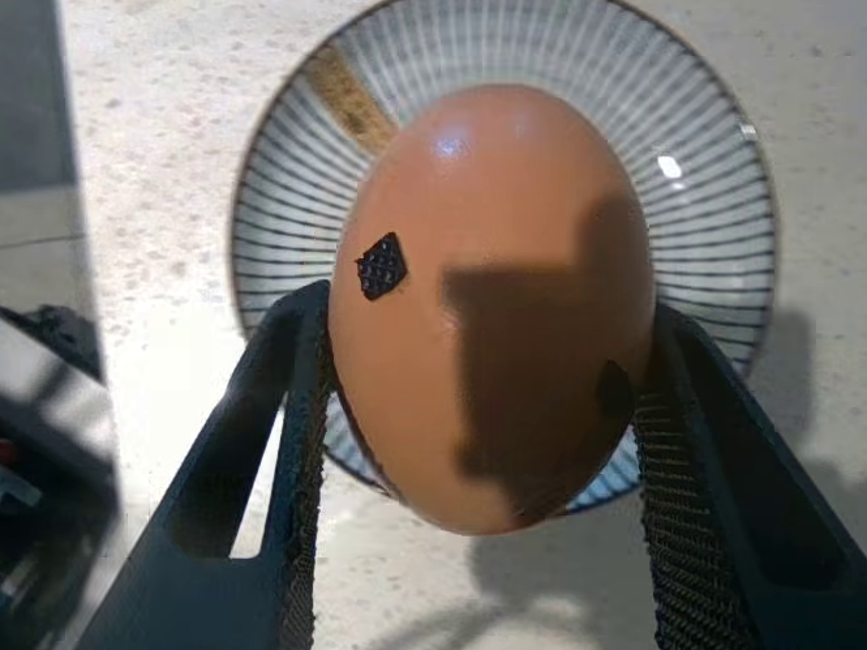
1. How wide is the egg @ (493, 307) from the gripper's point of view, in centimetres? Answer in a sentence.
The egg @ (493, 307) is approximately 4.2cm in width.
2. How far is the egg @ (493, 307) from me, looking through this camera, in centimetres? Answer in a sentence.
The z-distance from the camera to the egg @ (493, 307) is 9.5cm.
